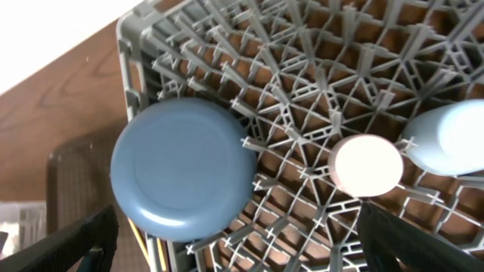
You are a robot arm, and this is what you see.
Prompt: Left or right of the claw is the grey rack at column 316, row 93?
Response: For the grey rack at column 316, row 93, it's right.

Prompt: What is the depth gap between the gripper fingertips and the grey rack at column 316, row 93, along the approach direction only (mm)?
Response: 271 millimetres or so.

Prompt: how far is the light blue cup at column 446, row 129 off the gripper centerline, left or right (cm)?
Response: Best guess: 17.7 centimetres to the right.

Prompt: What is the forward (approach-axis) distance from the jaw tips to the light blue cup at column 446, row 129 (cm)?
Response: 12.2 centimetres or so.

